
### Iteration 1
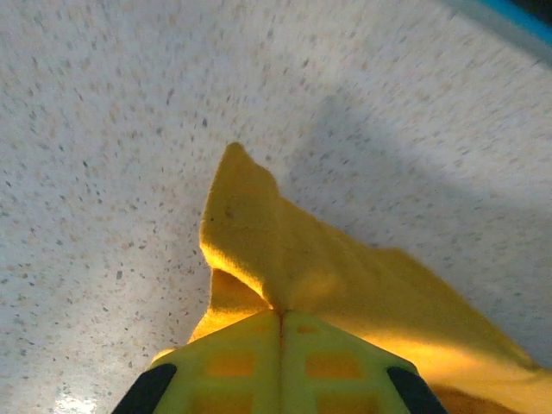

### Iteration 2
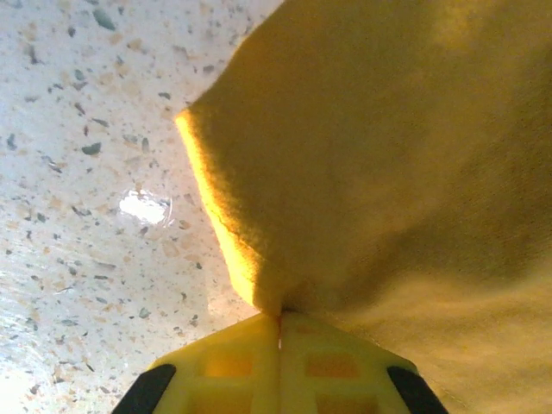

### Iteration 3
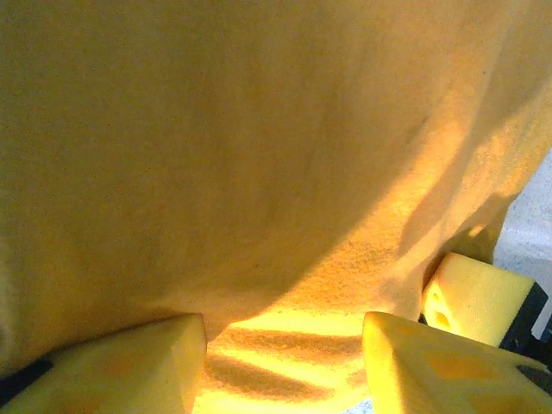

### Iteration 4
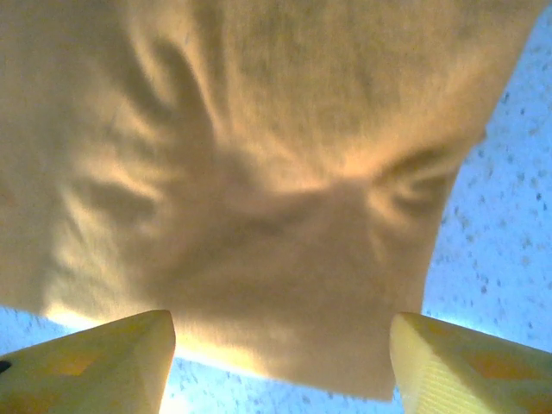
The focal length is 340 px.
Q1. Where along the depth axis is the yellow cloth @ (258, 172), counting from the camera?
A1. The depth is 13.1 cm.

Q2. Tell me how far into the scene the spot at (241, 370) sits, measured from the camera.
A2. It's roughly 15.6 cm from the lens.

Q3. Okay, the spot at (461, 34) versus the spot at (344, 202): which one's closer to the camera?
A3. The closer one is the spot at (461, 34).

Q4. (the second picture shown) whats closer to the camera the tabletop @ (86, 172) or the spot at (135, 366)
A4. the tabletop @ (86, 172)

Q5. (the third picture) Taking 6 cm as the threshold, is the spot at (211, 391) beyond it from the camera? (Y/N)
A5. Y

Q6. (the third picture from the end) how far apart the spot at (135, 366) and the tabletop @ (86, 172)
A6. Estimated: 6.1 cm.

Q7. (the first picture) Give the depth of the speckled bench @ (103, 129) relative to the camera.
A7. The speckled bench @ (103, 129) sits about 19.5 cm away.

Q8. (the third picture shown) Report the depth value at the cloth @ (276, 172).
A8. About 8.2 cm from the camera.

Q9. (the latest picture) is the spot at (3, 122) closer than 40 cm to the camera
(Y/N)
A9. Y

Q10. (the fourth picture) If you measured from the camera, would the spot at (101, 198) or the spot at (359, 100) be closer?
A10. Going with the spot at (359, 100).

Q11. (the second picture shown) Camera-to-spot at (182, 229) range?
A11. Maybe 8.1 cm.

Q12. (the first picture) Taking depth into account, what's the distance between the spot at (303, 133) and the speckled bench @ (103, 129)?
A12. Somewhere around 12.0 cm.

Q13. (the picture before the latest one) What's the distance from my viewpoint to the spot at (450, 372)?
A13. Somewhere near 6.7 cm.

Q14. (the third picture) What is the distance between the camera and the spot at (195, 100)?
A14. Around 6.7 cm.

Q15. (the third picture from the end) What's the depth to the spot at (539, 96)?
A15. It's 6.8 cm away.

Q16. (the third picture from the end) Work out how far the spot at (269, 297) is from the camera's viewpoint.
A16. I'd say 8.5 cm.

